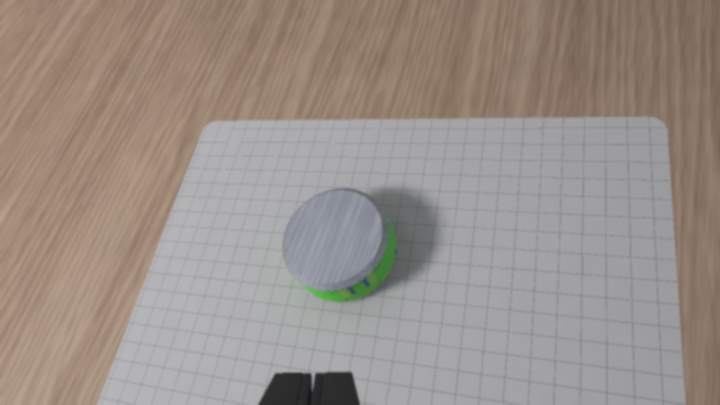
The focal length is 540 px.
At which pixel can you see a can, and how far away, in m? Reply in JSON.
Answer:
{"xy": [340, 245], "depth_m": 0.396}

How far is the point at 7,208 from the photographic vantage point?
57.1 cm

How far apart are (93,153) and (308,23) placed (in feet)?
0.884

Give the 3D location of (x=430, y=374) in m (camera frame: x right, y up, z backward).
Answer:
(0.048, -0.118, -0.369)

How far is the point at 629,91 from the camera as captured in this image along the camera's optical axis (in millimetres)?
429

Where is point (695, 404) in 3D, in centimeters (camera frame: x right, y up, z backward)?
(20.0, -12.0, -31.9)

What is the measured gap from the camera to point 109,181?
1.793 feet

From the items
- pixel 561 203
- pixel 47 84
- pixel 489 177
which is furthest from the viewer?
pixel 47 84

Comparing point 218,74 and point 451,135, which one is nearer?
point 451,135

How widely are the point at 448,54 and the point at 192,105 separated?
10.61 inches

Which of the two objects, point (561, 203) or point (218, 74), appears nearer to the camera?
point (561, 203)

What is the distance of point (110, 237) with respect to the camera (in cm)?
51.0

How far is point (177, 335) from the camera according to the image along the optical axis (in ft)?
1.440

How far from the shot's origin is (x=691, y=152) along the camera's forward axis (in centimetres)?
39.2

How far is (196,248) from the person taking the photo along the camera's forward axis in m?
0.476

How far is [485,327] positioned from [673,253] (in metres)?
0.135

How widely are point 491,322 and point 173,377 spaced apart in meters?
0.249

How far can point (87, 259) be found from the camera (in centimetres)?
50.6
